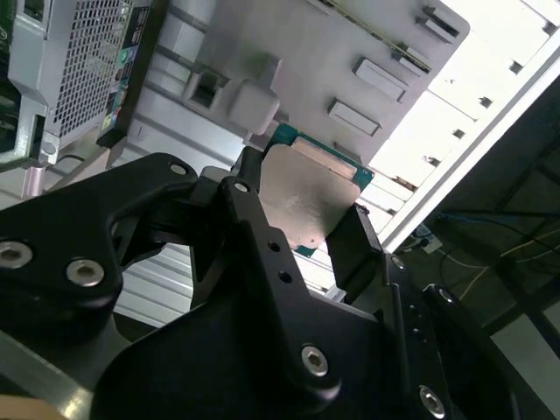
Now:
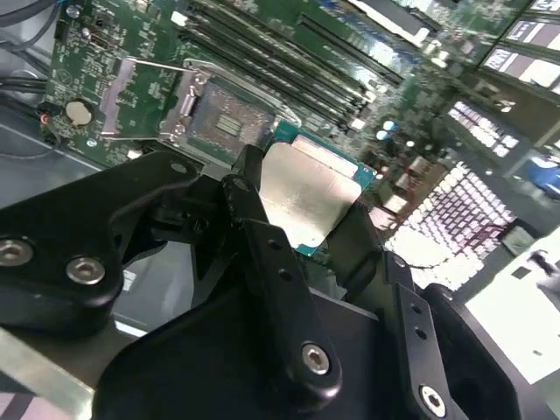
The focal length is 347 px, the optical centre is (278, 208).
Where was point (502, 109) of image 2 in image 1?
out of view
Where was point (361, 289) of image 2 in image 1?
on the gripper
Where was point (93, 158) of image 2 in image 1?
out of view
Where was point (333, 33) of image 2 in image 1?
out of view
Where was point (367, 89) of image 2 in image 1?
out of view
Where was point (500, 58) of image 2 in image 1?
out of view
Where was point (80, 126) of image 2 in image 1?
out of view
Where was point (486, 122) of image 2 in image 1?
out of view
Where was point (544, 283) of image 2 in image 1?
hidden
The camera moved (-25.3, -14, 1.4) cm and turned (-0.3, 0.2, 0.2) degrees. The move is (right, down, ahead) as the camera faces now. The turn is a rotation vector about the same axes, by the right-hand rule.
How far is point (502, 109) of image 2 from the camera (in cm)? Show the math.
Match in image 1: out of view, so can't triangulate
Depth by eye ≈ 21.0 cm
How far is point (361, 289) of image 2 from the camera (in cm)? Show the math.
Match in image 1: it moves with the camera, so can't triangulate
Depth by eye ≈ 11.8 cm
